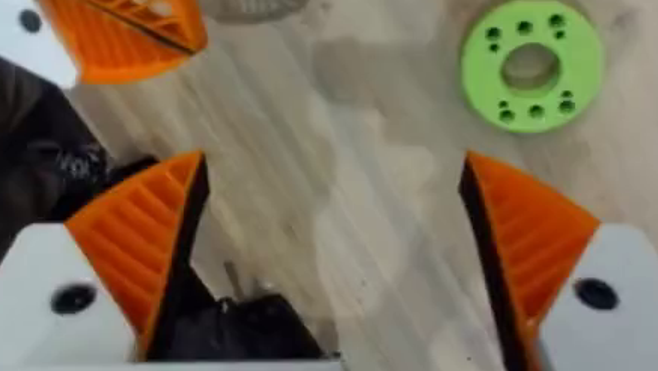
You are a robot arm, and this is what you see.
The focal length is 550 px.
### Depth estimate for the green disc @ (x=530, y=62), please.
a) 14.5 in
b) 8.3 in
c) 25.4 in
a) 14.5 in

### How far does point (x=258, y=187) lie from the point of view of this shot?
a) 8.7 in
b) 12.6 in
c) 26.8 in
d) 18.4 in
d) 18.4 in

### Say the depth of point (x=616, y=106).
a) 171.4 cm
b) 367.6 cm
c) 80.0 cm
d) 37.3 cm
d) 37.3 cm

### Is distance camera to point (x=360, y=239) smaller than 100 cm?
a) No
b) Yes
b) Yes

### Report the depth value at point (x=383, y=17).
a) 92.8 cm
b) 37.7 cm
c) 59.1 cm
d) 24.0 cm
b) 37.7 cm

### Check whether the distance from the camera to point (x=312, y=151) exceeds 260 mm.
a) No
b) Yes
b) Yes

